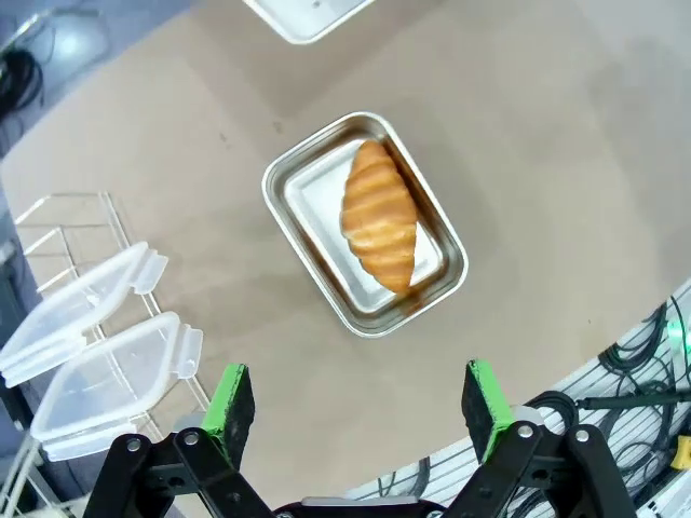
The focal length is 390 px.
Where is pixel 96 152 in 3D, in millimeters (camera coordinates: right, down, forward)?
(-290, -125, 381)

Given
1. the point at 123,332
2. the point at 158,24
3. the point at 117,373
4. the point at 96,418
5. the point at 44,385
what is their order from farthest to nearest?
1. the point at 44,385
2. the point at 158,24
3. the point at 117,373
4. the point at 123,332
5. the point at 96,418

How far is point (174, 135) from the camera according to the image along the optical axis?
380mm

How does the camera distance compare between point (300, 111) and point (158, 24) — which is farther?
point (158, 24)

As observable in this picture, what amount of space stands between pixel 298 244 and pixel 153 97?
0.790 feet

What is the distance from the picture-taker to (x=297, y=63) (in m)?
0.372

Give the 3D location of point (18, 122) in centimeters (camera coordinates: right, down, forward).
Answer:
(-142.6, -60.0, 119.9)

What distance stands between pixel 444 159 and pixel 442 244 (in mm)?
88

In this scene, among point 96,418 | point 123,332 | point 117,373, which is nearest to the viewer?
point 96,418

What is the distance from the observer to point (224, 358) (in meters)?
0.408

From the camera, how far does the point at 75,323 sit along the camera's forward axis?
24.4cm

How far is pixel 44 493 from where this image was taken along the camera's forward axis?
50.74 inches

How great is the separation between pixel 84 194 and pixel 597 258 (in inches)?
24.02

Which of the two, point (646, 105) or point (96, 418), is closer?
point (96, 418)

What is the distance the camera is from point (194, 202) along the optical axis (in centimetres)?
38.9

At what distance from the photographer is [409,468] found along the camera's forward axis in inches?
22.52

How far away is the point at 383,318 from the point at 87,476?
184.7 centimetres

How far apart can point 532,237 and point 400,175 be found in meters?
0.166

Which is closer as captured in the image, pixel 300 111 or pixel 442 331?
pixel 300 111

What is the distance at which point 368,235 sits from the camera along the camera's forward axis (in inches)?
13.87

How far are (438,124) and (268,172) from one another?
7.14 inches

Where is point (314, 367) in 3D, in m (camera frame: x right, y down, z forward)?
(-0.033, 0.116, 0.410)

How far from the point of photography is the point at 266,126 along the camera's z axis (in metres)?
0.380
